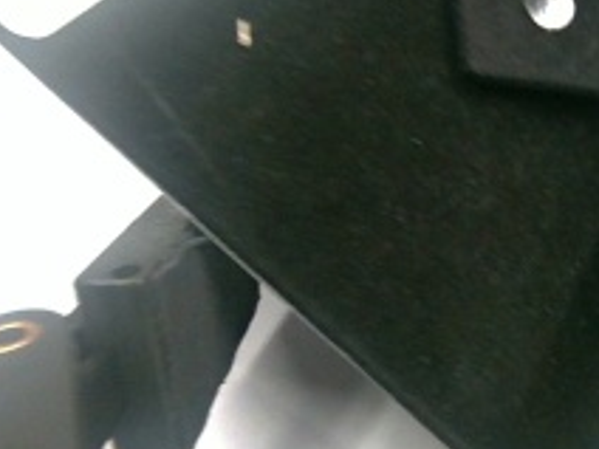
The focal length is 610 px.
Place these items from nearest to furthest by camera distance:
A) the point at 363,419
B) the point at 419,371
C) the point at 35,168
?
the point at 419,371, the point at 363,419, the point at 35,168

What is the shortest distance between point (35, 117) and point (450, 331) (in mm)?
102

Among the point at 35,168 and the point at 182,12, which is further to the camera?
the point at 35,168

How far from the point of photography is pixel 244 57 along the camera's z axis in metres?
0.083

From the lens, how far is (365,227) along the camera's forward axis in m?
0.082

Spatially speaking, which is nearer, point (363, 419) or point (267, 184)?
point (267, 184)

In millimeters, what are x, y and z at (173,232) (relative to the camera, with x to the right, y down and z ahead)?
(-16, 1, 84)

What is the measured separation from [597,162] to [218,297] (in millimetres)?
61

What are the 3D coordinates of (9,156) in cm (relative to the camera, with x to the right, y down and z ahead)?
(-5.7, -1.4, 13.5)

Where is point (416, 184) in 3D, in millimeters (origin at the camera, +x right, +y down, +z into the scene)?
(16, -6, 84)

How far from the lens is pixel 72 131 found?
0.139 m

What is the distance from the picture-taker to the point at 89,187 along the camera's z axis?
0.131 metres

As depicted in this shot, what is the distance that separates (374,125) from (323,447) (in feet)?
0.187

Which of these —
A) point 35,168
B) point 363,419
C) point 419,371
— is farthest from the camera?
point 35,168

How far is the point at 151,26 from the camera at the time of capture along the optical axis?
0.081 metres

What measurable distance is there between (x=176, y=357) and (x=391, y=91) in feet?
0.147

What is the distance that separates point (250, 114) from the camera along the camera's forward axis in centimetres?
8.2

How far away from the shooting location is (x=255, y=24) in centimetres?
8.3

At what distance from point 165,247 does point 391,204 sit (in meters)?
0.029

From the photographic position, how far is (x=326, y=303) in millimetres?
80

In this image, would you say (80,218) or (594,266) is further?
(80,218)

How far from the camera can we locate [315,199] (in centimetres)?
8.1

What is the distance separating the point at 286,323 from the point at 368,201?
1.68 inches
